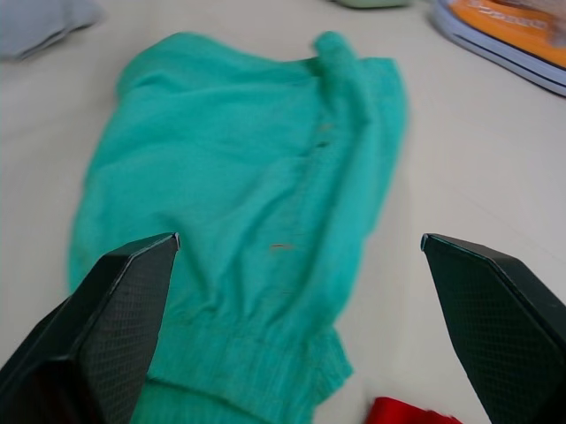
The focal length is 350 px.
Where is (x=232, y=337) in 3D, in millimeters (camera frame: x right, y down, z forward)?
(-22, 57, 154)

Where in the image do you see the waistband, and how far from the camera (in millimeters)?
(257, 354), 150 millimeters

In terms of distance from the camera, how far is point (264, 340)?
15.3cm

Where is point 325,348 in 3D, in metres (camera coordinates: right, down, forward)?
(0.019, 0.062, 0.153)

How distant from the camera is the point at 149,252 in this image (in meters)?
0.083

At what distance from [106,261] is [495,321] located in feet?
0.274

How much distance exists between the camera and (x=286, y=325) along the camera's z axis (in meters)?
0.158

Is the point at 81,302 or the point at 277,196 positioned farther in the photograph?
the point at 277,196

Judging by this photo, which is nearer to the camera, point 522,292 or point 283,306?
point 522,292

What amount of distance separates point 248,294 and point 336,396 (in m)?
0.058

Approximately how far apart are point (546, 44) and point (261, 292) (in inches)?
20.34

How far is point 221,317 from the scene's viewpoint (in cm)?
16.0

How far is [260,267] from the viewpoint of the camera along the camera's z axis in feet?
0.577

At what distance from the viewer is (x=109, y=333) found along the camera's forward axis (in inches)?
2.48

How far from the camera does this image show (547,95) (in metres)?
0.387

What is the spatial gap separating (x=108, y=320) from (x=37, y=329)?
0.042ft

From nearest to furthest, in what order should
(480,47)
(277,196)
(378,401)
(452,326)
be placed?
1. (452,326)
2. (378,401)
3. (277,196)
4. (480,47)

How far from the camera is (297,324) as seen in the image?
0.158m
